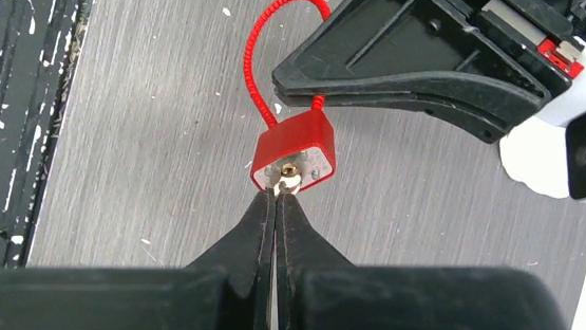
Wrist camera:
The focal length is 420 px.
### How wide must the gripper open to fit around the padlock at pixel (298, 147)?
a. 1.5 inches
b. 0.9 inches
a

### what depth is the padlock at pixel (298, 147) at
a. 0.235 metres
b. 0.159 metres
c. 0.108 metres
b

